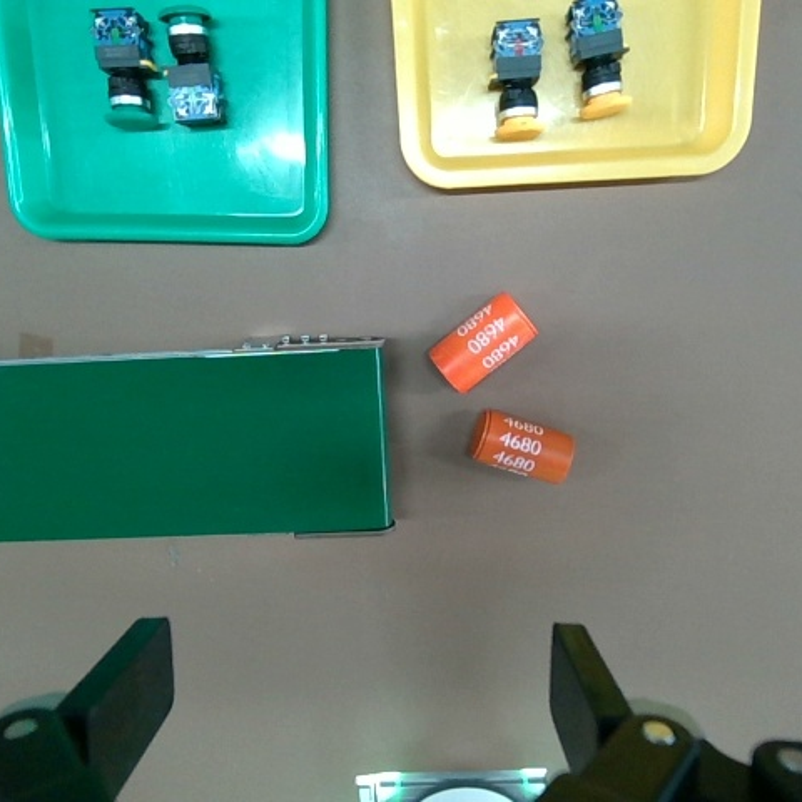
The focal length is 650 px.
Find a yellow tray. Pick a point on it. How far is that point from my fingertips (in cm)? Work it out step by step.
Where the fingertips would meet: pixel (367, 639), depth ≈ 16.4 cm
Yellow tray: pixel (438, 159), depth ≈ 51.1 cm
Forward = object depth - fingertip depth = 51.1 - 16.4 = 34.7 cm
Right of the fingertips ≈ 3.3 cm
Down from the fingertips ≈ -25.3 cm
Straight-line distance = sqrt(forward^2 + right^2 + down^2) = sqrt(34.7^2 + 3.3^2 + (-25.3)^2) = 43.1 cm
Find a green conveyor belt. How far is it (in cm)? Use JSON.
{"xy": [122, 443], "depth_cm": 51.0}
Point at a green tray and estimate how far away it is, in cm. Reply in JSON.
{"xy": [20, 201], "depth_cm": 51.1}
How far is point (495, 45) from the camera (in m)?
0.472
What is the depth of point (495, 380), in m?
0.563
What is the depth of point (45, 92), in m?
0.510
